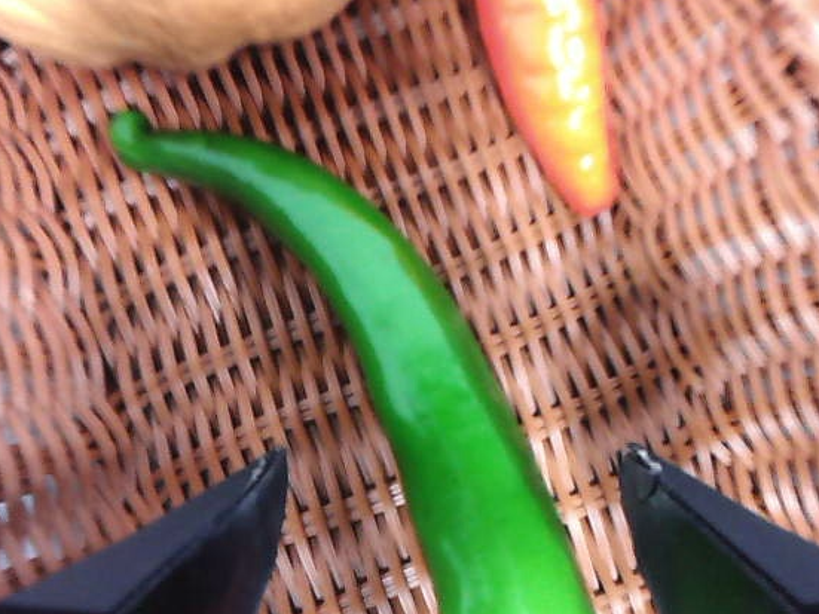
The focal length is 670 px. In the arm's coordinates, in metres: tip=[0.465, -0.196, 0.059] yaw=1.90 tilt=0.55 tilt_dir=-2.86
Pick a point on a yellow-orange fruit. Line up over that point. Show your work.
Yellow-orange fruit: at (165, 11)
Where the gripper would land: (456, 469)
Error right in the picture ≈ -0.060 m
Error up in the picture ≈ 0.093 m
Picture right, in the arm's axes = (cos(yaw), sin(yaw)) = (cos(1.90), sin(1.90)) = (-0.323, 0.946)
Picture up, in the arm's axes = (-sin(yaw), cos(yaw)) = (-0.946, -0.323)
Move = error right × picture right + error up × picture up = -0.060 × (-0.323, 0.946) + 0.093 × (-0.946, -0.323) = (-0.069, -0.087) m
Goal = tip + move = (0.465, -0.196) + (-0.069, -0.087) = (0.396, -0.283) m
Distance to move = √((-0.069)² + (-0.087)²) = 0.111 m
Already lined up (within 0.02 m)? 0.111 ≥ 0.02, so no
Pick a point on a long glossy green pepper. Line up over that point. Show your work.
Long glossy green pepper: at (433, 406)
Where the gripper would land: (456, 469)
Error right in the picture ≈ -0.004 m
Error up in the picture ≈ 0.012 m
Picture right, in the arm's axes = (cos(yaw), sin(yaw)) = (cos(1.90), sin(1.90)) = (-0.323, 0.946)
Picture up, in the arm's axes = (-sin(yaw), cos(yaw)) = (-0.946, -0.323)
Move = error right × picture right + error up × picture up = -0.004 × (-0.323, 0.946) + 0.012 × (-0.946, -0.323) = (-0.010, -0.008) m
Goal = tip + move = (0.465, -0.196) + (-0.010, -0.008) = (0.455, -0.204) m
Distance to move = √((-0.010)² + (-0.008)²) = 0.013 m
Already lined up (within 0.02 m)? 0.013 < 0.02, so yes
